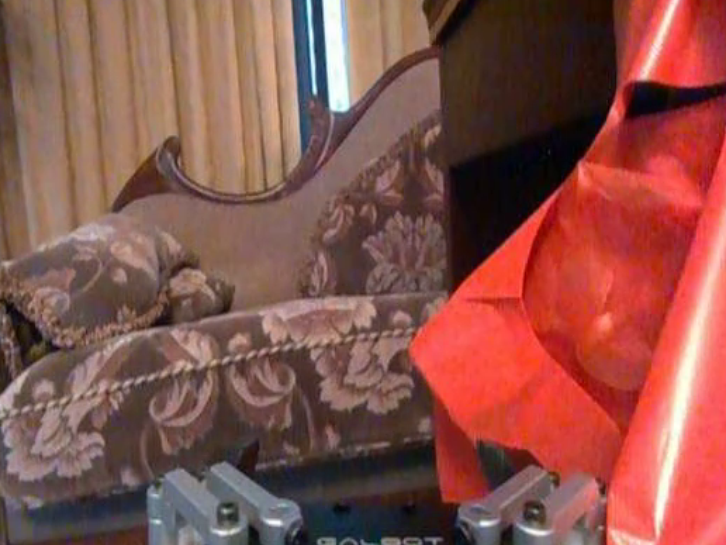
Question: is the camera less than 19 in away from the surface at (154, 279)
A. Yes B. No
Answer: B

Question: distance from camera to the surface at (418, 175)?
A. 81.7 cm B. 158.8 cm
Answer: B

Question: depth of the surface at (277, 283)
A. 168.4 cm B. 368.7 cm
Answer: A

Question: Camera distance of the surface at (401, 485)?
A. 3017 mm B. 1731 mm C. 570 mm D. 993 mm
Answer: D

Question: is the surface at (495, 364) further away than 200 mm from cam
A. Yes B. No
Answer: A

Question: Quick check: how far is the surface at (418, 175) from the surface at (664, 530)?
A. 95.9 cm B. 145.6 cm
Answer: B

